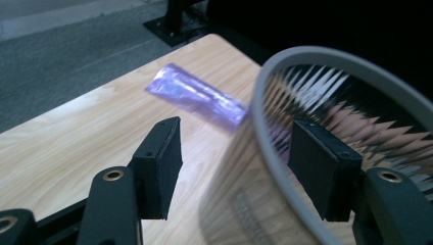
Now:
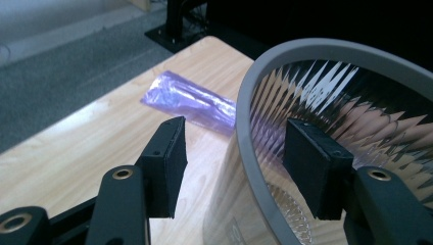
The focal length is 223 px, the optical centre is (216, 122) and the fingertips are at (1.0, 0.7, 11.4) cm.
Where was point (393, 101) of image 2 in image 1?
[372, 106]
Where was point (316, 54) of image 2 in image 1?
[314, 60]
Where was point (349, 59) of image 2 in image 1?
[342, 67]
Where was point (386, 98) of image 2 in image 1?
[367, 103]
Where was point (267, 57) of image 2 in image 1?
[275, 60]
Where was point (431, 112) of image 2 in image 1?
[400, 119]
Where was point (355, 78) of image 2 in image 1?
[345, 83]
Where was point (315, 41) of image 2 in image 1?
[315, 49]
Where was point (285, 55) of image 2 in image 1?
[289, 59]
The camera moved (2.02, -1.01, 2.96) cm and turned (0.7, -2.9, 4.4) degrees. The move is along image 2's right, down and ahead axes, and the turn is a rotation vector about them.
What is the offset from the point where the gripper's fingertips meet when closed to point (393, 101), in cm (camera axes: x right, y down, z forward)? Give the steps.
In image 1: (372, 106)
Lens distortion: small
Corrected for the turn = (372, 106) rotated by (-0.7, 2.9, -4.4) degrees = (388, 95)
Shift in y = 95 - 101 = -6 px, too small to triangulate
Depth by eye ≈ 19.8 cm
Right of the camera ≈ 16.0 cm
Down from the camera ≈ -1.9 cm
Offset = (right, down, depth) - fingertips = (16.0, -1.9, 19.8) - (1.0, 0.7, 11.4) = (15.0, -2.6, 8.4) cm
Is that point where the fingertips would close? no
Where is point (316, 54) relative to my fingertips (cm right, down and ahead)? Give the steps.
In image 1: (314, 60)
Lens distortion: small
Corrected for the turn = (314, 60) rotated by (-0.7, 2.9, -4.4) degrees = (322, 54)
Shift in x = 322 - 316 = 6 px, too small to triangulate
Depth by eye ≈ 19.1 cm
Right of the camera = (x - centre x) * depth / focal length = (316 - 216) * 19.1 / 223 = 8.6 cm
Down from the camera = (y - centre y) * depth / focal length = (54 - 122) * 19.1 / 223 = -5.8 cm
Offset = (right, down, depth) - fingertips = (8.6, -5.8, 19.1) - (1.0, 0.7, 11.4) = (7.6, -6.5, 7.7) cm
Is that point where the fingertips would close? no
